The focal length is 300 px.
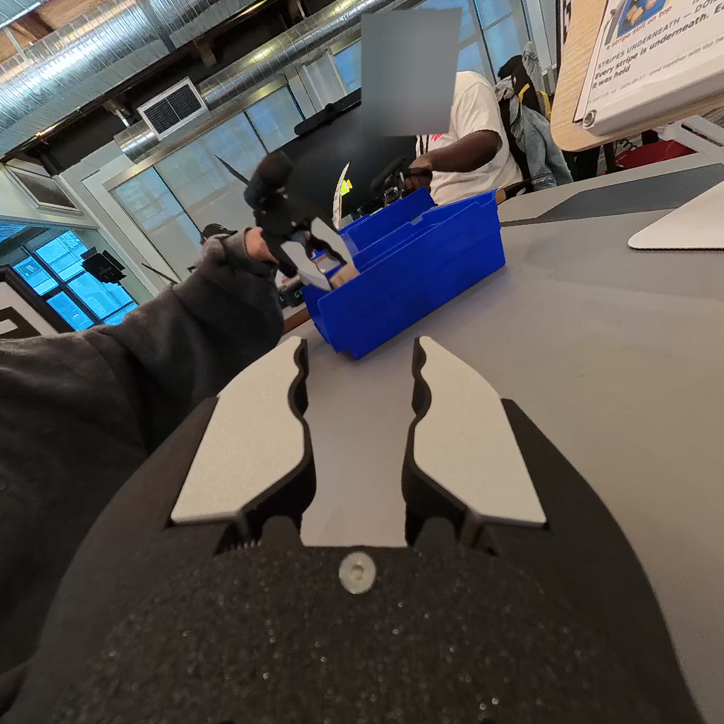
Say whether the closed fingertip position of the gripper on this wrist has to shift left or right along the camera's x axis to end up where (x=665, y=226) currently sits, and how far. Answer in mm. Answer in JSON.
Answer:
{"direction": "right", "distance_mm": 313}

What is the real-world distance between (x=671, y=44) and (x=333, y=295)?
0.331 m

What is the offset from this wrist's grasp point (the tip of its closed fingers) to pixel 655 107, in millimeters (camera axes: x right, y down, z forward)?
(209, -171, 72)

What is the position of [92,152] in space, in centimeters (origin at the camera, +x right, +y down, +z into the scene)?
(-340.0, -264.2, 383.8)

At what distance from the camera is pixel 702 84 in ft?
0.618

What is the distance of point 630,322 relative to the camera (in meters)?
0.233

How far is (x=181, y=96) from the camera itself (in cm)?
342.8

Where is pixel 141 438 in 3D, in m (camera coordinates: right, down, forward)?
(-0.286, 0.100, 0.396)

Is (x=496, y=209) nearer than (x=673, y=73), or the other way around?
(x=673, y=73)

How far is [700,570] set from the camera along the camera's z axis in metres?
0.113

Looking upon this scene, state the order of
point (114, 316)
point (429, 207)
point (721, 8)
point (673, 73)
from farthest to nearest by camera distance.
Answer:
point (114, 316) → point (429, 207) → point (673, 73) → point (721, 8)

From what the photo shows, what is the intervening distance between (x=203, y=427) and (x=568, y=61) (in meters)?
0.451

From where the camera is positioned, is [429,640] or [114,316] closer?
[429,640]

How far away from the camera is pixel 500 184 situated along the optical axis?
1.190 m

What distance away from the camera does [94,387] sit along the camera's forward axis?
37.4cm

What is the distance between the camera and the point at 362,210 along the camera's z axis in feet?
12.433

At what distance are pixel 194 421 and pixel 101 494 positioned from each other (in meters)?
0.355

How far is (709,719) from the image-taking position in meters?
0.089

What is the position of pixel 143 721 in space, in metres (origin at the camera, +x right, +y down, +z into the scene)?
(-0.026, 0.043, 0.036)

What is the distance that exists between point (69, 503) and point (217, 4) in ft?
12.458

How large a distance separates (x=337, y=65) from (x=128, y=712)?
18.395 feet

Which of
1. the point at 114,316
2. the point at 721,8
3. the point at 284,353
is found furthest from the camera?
the point at 114,316

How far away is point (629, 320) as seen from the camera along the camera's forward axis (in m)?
0.236

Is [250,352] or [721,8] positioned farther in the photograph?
[250,352]

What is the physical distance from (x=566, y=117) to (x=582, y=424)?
0.309m

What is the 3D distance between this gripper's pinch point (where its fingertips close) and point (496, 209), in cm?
37.5

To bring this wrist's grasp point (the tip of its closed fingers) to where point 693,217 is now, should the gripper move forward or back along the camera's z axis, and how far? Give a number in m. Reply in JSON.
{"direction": "forward", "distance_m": 0.158}
